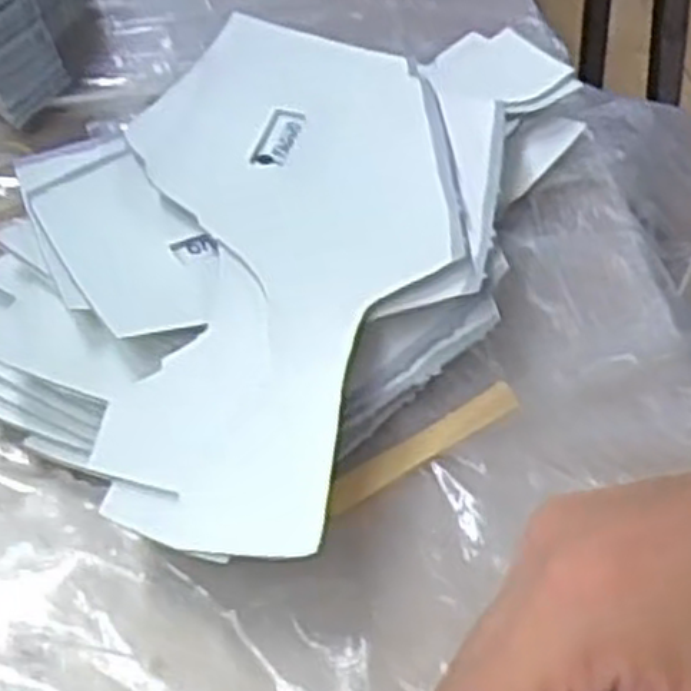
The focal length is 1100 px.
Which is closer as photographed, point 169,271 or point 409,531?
point 409,531

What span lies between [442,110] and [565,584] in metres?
0.23

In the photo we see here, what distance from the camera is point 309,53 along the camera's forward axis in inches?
16.68

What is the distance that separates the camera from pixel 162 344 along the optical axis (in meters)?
0.32

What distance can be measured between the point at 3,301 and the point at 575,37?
1.12 meters

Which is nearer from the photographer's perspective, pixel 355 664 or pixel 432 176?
pixel 355 664

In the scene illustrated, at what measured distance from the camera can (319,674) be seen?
0.28 meters

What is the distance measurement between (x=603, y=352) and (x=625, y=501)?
0.13 m

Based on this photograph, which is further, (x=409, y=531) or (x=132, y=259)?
(x=132, y=259)

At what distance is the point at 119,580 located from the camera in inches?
11.81

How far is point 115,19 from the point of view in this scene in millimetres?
499

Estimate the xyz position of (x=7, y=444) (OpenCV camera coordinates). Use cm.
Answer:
(-10.0, 2.9, 33.2)

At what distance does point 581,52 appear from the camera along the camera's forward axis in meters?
1.37

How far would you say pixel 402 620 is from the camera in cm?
28.8

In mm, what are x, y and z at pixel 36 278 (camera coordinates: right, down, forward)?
(-94, -20, 342)

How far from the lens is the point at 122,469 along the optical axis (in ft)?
0.97

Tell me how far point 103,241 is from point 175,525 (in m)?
0.10

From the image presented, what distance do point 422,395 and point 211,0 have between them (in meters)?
0.24

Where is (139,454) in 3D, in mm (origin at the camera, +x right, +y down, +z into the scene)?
(-55, 29, 300)

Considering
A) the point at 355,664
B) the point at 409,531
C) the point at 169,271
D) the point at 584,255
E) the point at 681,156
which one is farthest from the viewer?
the point at 681,156

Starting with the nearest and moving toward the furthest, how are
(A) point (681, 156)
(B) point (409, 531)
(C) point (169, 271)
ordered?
(B) point (409, 531)
(C) point (169, 271)
(A) point (681, 156)

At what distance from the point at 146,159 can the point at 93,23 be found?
5.97 inches

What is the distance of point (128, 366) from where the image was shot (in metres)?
0.32
